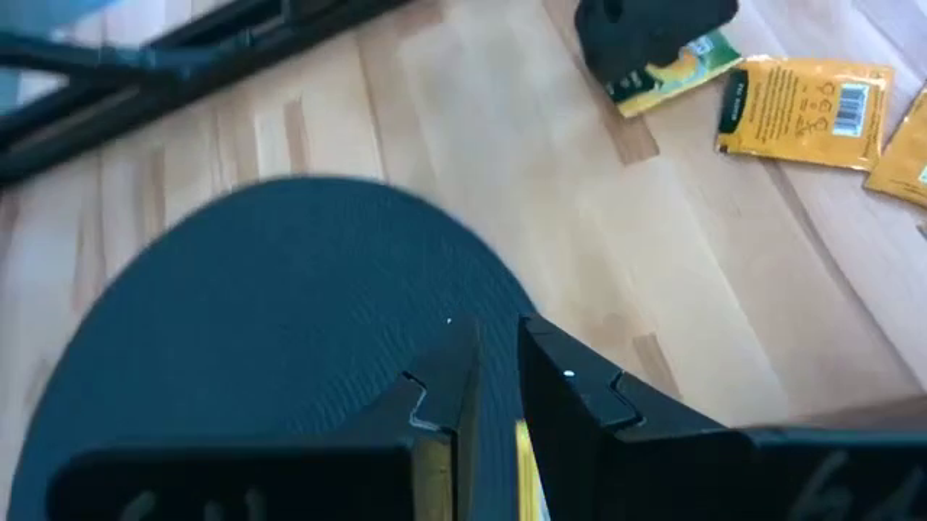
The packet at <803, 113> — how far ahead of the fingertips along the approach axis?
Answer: 16.7 cm in the pointing direction.
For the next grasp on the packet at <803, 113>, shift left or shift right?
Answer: Right, judging by the image.
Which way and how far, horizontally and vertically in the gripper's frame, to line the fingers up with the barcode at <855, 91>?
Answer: Move the gripper 19.9 cm right and 5.1 cm up.
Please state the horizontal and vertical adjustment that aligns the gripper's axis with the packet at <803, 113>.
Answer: The sideways and vertical offset from the gripper's axis to the packet at <803, 113> is 17.4 cm right and 4.0 cm up.
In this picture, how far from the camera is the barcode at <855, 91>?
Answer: It's roughly 24.6 cm from the lens.
